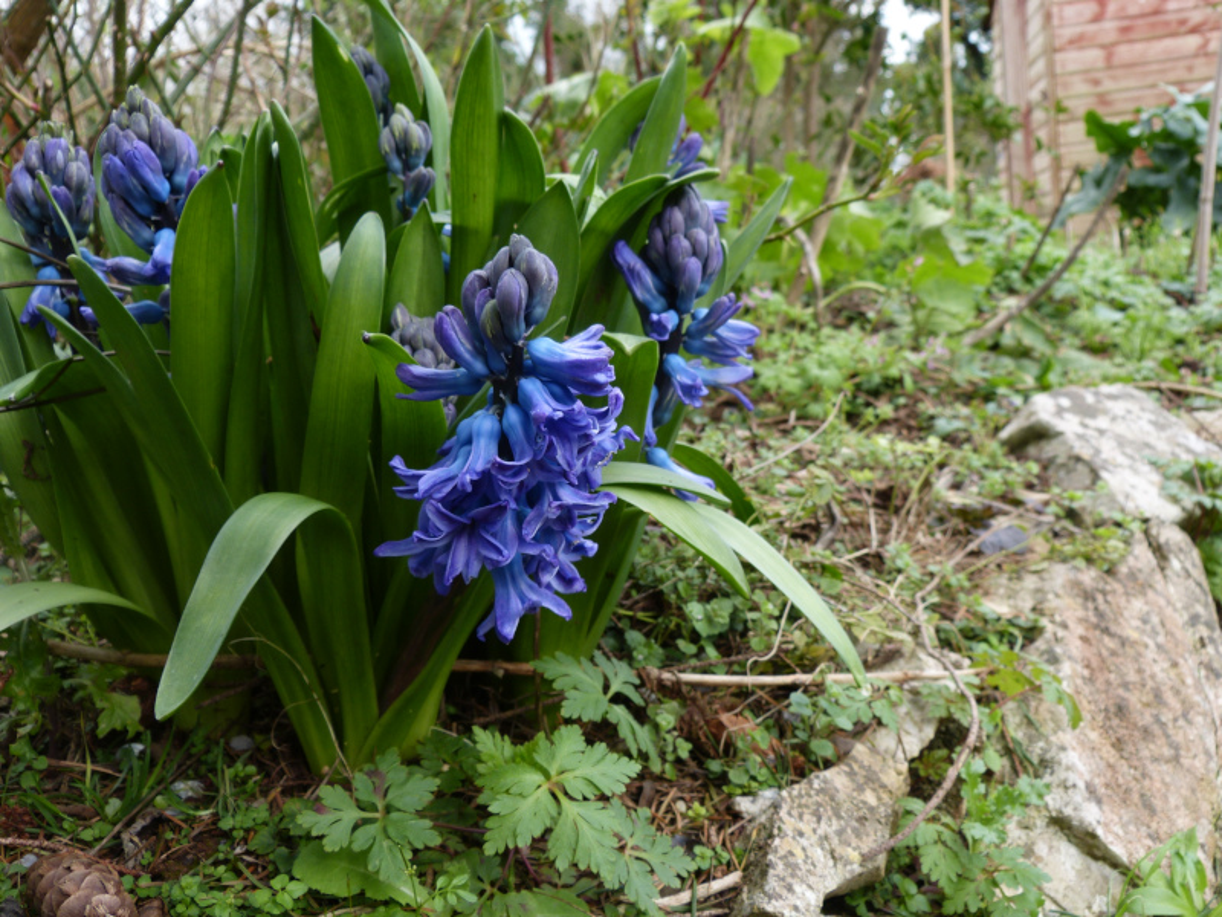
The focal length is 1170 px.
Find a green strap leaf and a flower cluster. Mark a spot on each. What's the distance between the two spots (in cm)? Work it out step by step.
Green strap leaf: pixel (248, 321), depth ≈ 47.6 cm
Flower cluster: pixel (514, 447), depth ≈ 40.7 cm
Offset across the image ≈ 12.4 cm
Depth offset = 47.6 − 40.7 = 6.9 cm
Distance = √(offset across the image² + depth offset²) = √(12.4² + 6.9²) = 14.2 cm
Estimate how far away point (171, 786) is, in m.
0.528
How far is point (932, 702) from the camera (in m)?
0.630
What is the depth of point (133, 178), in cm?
46.8
